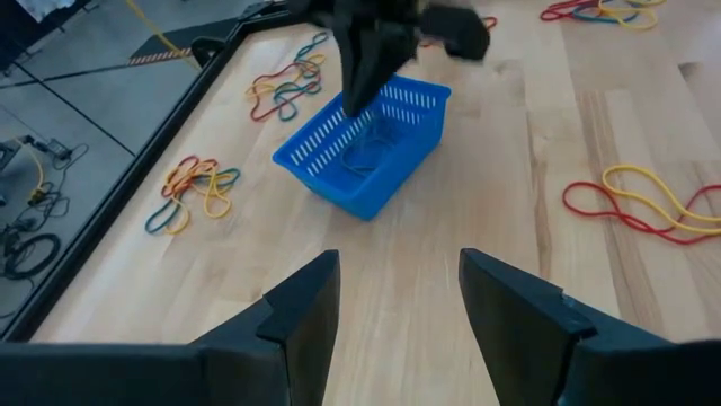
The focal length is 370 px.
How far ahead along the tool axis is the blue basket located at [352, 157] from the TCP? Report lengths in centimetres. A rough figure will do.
Around 30 cm to go.

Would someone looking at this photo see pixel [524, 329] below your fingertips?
Yes.

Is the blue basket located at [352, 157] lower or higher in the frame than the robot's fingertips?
In the frame, the blue basket located at [352, 157] appears higher than the robot's fingertips.

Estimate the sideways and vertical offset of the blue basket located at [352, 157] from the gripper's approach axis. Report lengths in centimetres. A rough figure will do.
You'd move 2 cm to the left and 3 cm down.

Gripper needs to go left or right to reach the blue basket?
Left, judging by the image.

